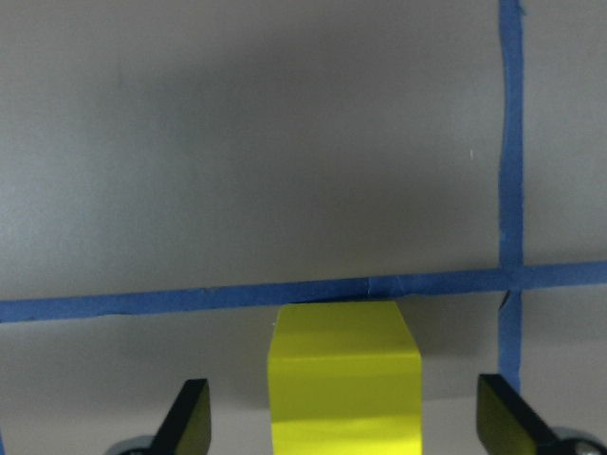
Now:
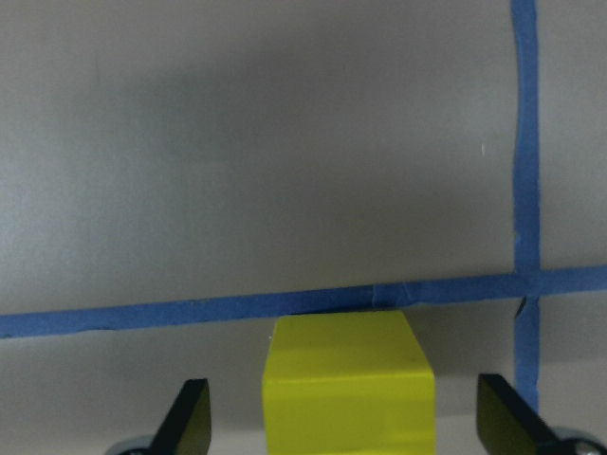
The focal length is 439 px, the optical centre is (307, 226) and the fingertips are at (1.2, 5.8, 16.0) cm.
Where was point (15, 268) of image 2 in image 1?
[40, 257]
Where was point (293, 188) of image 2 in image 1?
[297, 186]
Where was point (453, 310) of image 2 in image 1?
[442, 301]
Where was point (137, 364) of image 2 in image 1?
[150, 347]
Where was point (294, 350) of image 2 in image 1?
[297, 331]
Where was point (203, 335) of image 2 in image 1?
[212, 320]
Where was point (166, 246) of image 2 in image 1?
[180, 238]
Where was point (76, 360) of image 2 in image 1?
[94, 342]
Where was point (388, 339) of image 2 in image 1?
[381, 324]
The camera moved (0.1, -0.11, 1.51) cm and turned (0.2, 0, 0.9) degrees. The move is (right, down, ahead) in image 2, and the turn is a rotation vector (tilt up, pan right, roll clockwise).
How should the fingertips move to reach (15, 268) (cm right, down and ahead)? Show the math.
Match in image 1: (40, 257)
Lens distortion: small
Without the rotation = (40, 257) rotated by (-0.2, 0, -0.9) degrees = (40, 263)
Parallax in x = 40 - 15 = 25 px
Pixels from centre = 40 - 307 = -267 px
Depth = (focal length * move right - pixels from centre * move ahead) / parallax = (439 * 0.1 - (-267) * 1.51) / 25 = (43.9 - (-403.17)) / 25 = 447.07 / 25 = 17.9 cm
Right of the camera = (x - centre x) * depth / focal length = (15 - 307) * 17.9 / 439 = -11.9 cm
Down from the camera = (y - centre y) * depth / focal length = (268 - 226) * 17.9 / 439 = 1.7 cm
Offset = (right, down, depth) - fingertips = (-11.9, 1.7, 17.9) - (1.2, 5.8, 16.0) = (-13.1, -4.1, 1.9) cm
Between the fingers? no
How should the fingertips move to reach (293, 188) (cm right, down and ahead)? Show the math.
Match in image 1: (297, 186)
Lens distortion: small
Without the rotation = (297, 186) rotated by (-0.2, 0, -0.9) degrees = (296, 188)
Parallax in x = 296 - 293 = 3 px, too small to triangulate
Depth: about 16.7 cm
Right of the camera = (x - centre x) * depth / focal length = (293 - 307) * 16.7 / 439 = -0.5 cm
Down from the camera = (y - centre y) * depth / focal length = (188 - 226) * 16.7 / 439 = -1.4 cm
Offset = (right, down, depth) - fingertips = (-0.5, -1.4, 16.7) - (1.2, 5.8, 16.0) = (-1.7, -7.2, 0.7) cm
Between the fingers? no
